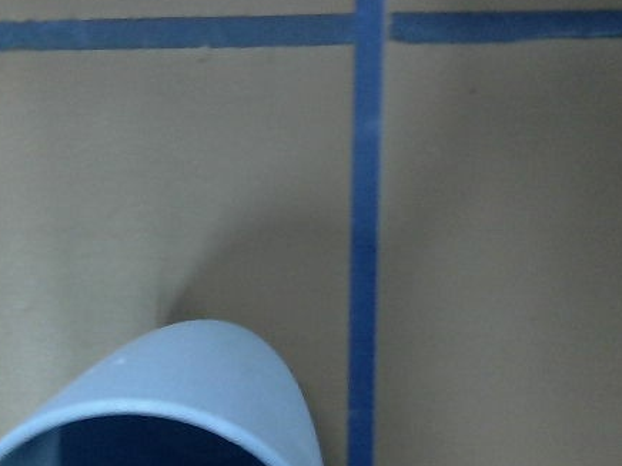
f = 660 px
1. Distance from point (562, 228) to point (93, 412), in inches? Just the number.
6.9
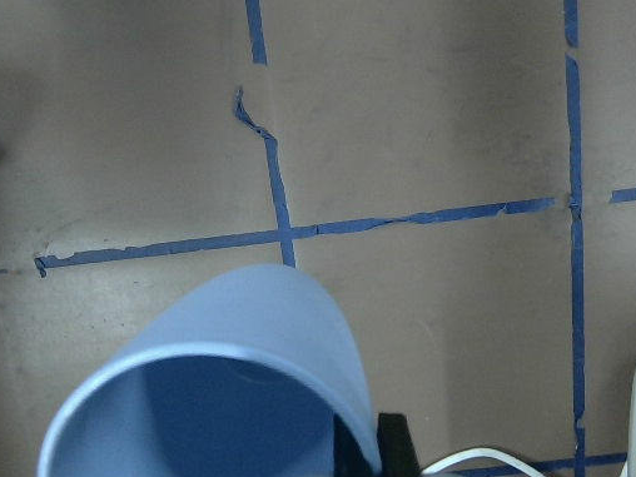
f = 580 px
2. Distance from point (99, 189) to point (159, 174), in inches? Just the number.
2.0
